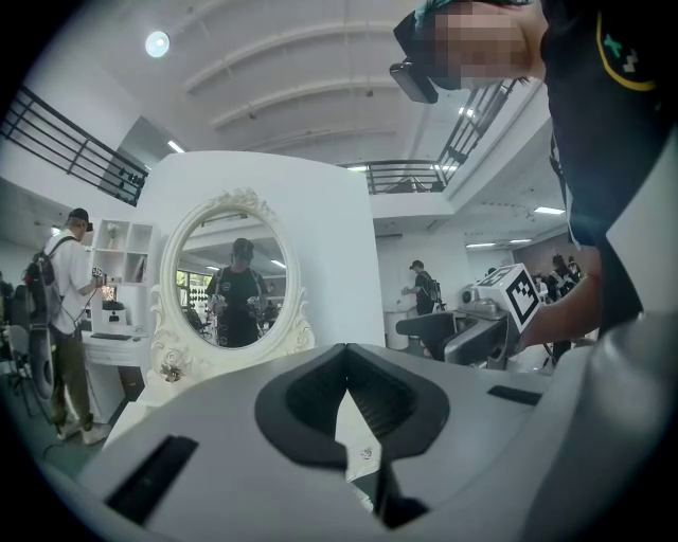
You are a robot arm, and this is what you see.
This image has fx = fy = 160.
The camera depth at the point at 314,188 is 1115 millimeters.
The camera sees the point at 230,137 at a depth of 3212 millimeters.
Between the point at 339,248 and the point at 411,230, the greater distance from the camera belongs to the point at 411,230.
Comparing how far the point at 479,260 and the point at 220,286 are from the camera, the nearer is the point at 220,286.
The distance from the camera to the point at 295,308 is 693 millimeters.
